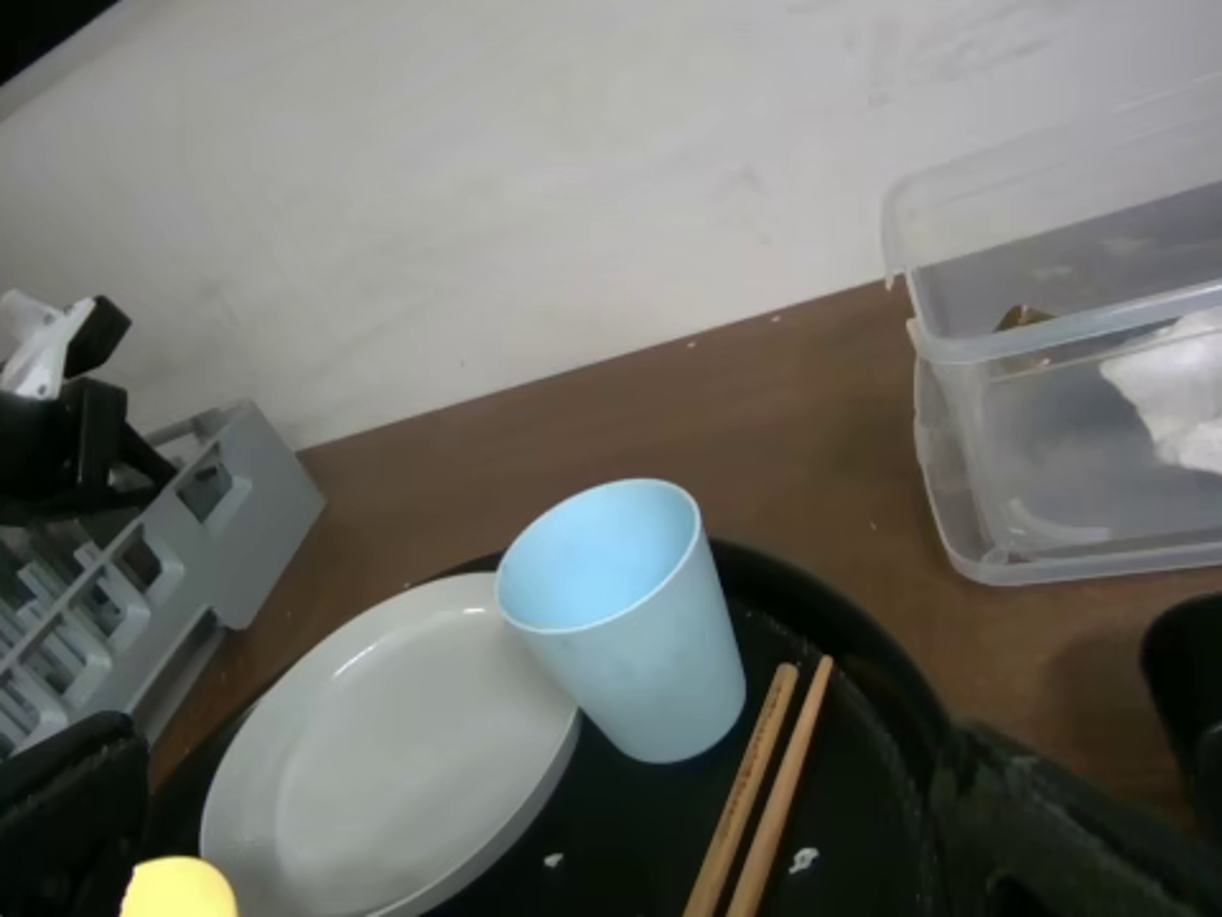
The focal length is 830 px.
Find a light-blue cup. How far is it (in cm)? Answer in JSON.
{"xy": [607, 574], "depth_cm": 32.6}
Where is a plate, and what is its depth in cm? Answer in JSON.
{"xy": [398, 755], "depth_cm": 37.3}
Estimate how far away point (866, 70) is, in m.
0.50
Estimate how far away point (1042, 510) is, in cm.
30.2
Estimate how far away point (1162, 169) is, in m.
0.36
